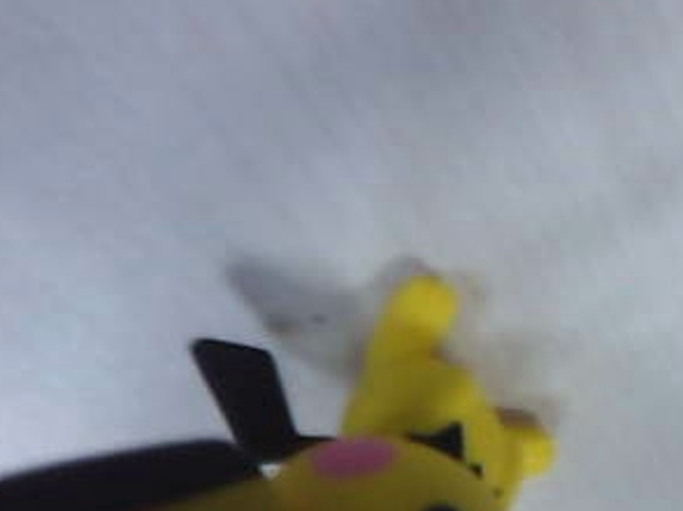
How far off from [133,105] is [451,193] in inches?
1.43

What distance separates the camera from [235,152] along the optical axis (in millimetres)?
122

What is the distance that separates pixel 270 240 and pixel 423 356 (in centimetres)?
2.3

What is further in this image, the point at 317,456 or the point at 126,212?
the point at 126,212

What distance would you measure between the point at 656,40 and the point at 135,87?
5.7 centimetres

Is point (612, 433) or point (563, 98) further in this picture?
point (612, 433)

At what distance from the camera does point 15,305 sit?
132mm

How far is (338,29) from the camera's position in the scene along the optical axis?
0.115 metres

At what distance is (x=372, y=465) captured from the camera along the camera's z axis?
3.90 inches

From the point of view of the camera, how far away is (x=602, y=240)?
0.125 metres

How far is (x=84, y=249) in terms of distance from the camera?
0.421 feet

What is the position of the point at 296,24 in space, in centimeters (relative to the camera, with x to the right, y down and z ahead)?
(-0.5, -2.5, 11.5)

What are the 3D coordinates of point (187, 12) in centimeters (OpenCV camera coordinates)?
(-1.6, -2.5, 11.5)

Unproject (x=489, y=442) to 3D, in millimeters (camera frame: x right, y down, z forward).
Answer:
(17, 21, 118)

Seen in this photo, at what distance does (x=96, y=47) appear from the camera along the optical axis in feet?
0.385

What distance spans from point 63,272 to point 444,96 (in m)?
0.049

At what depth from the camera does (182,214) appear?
0.126 metres

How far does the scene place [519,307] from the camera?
12.9cm

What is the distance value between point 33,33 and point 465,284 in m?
0.055
